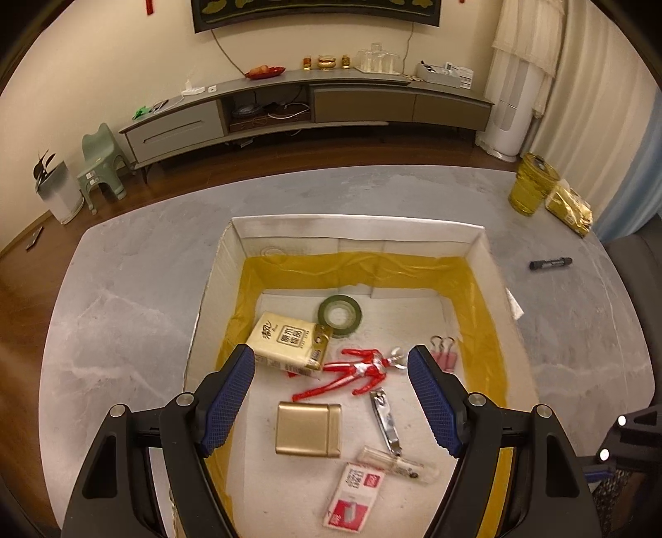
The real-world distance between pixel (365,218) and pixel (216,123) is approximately 135.8 centimeters.
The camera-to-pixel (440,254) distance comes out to 22.5 centimeters.
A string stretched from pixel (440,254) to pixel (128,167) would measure 208.9 centimeters.
